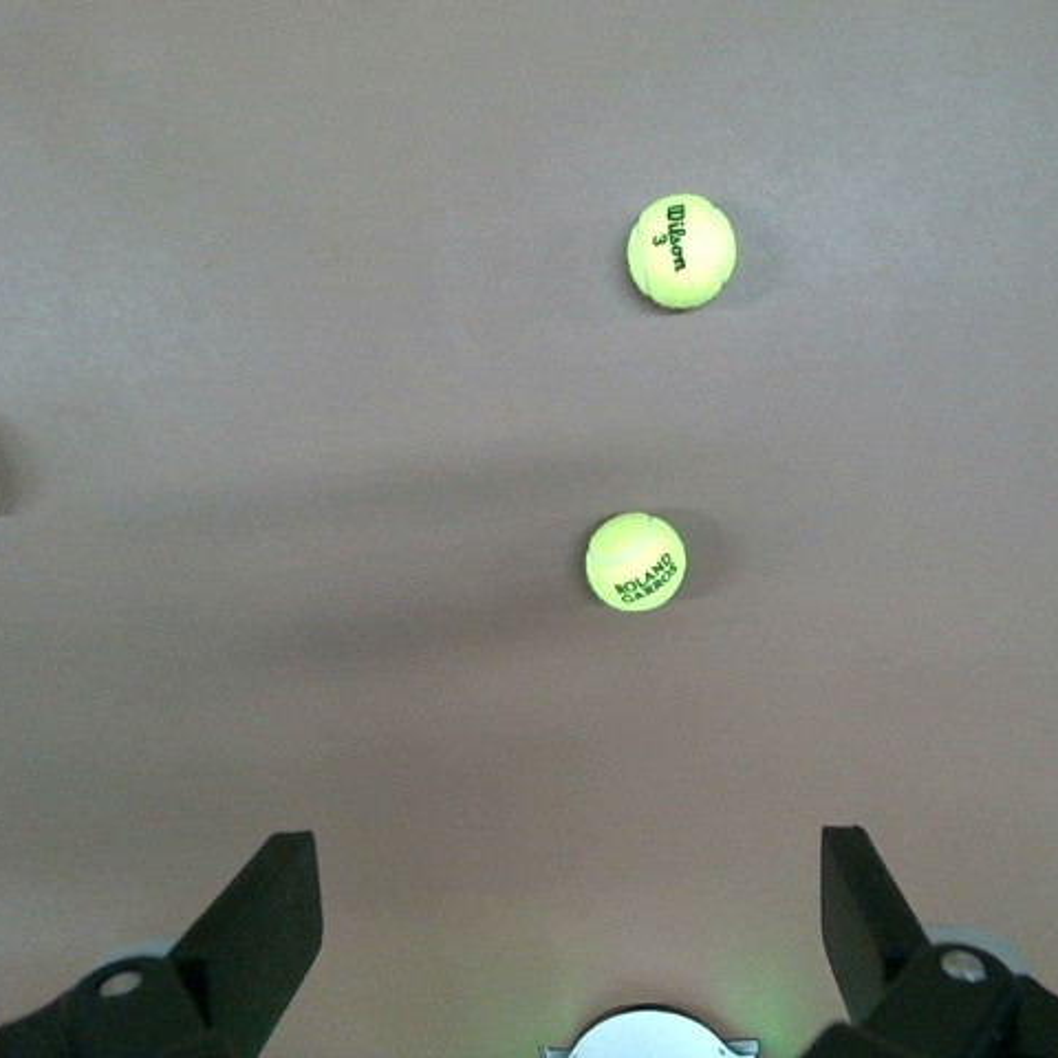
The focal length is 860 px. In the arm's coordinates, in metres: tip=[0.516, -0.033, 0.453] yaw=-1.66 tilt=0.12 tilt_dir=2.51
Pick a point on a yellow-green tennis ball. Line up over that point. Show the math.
Yellow-green tennis ball: pixel (682, 252)
Going straight down, the gripper lands at: (645, 475)
Gap right in the picture ≈ 0.026 m
Gap up in the picture ≈ 0.148 m
Picture right, in the arm's axes = (cos(yaw), sin(yaw)) = (cos(-1.66), sin(-1.66)) = (-0.089, -0.996)
Picture up, in the arm's axes = (-sin(yaw), cos(yaw)) = (0.996, -0.089)
Move = gap right · picture right + gap up · picture up = 0.026 · (-0.089, -0.996) + 0.148 · (0.996, -0.089) = (0.145, -0.039) m
New position = tip + move = (0.516, -0.033) + (0.145, -0.039) = (0.661, -0.072) m
Length of the move = √(0.145² + (-0.039)²) = 0.150 m
Already lined up (within 0.02 m)? 0.150 ≥ 0.02, so no
